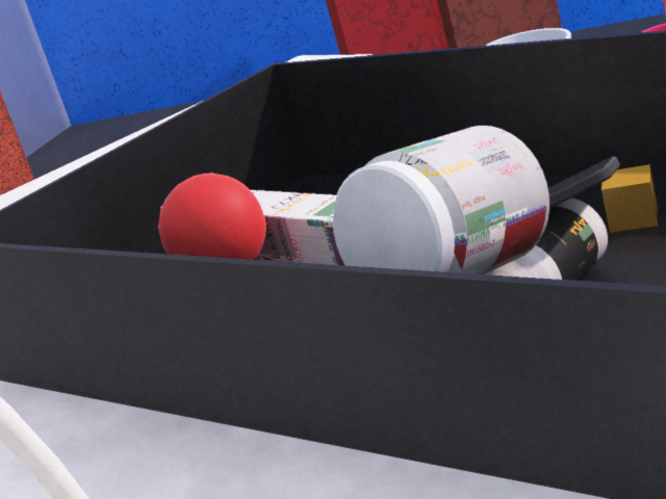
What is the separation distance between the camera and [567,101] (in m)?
0.948

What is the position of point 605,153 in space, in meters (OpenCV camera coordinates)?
(0.224, -0.079, 0.948)

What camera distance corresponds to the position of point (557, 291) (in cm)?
53.3

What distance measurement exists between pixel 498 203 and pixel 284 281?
13.1cm

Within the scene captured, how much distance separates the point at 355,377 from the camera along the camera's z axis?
64.8 cm

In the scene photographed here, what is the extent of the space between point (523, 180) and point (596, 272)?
0.145 meters

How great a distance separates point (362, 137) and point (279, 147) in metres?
0.089

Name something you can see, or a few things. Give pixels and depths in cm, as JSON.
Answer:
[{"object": "block", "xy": [630, 199], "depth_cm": 83.6}, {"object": "jar", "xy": [444, 205], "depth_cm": 63.7}]

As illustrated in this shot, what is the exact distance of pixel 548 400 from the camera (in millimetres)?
567

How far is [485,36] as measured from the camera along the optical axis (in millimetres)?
2852

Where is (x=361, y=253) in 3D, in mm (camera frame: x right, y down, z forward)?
(17, 2, 673)

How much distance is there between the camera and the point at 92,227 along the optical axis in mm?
971

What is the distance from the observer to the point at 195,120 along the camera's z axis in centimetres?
105.4

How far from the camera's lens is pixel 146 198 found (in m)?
1.014

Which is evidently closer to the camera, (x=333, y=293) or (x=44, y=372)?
(x=333, y=293)

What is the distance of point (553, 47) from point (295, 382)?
0.401 meters

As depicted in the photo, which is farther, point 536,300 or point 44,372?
point 44,372

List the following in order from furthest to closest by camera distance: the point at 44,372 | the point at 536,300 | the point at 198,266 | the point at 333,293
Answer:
1. the point at 44,372
2. the point at 198,266
3. the point at 333,293
4. the point at 536,300
